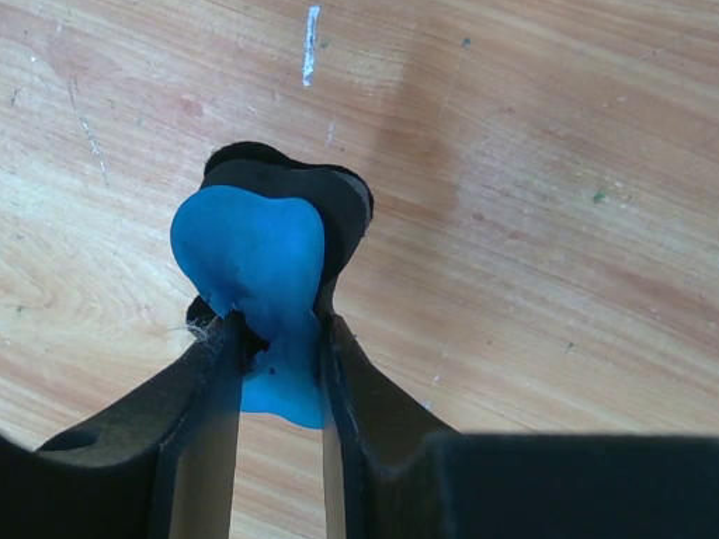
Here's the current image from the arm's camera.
Guess how far the spot at (28, 208) is from the lens. (in inches) Format: JSON
=> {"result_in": 9.0}
What is the distance between the camera and the spot at (608, 243) (inches)? Format: JSON
=> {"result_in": 8.2}
Pick the nearer of the spot at (183, 515) and the spot at (128, 75). Format: JSON
=> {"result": "spot at (183, 515)"}
Let me know the depth of the spot at (471, 104). (in inches) Format: JSON
=> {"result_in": 7.8}
What is the Euclidean distance between the spot at (471, 104) and the spot at (622, 291) (inches)? Format: JSON
=> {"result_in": 3.2}
Please compute the straight-line distance between the spot at (183, 515) and the spot at (128, 75). (in inches) Format: JSON
=> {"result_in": 7.2}
In this picture, how far from the camera is the spot at (622, 291) (inches)? Format: JSON
=> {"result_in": 8.4}
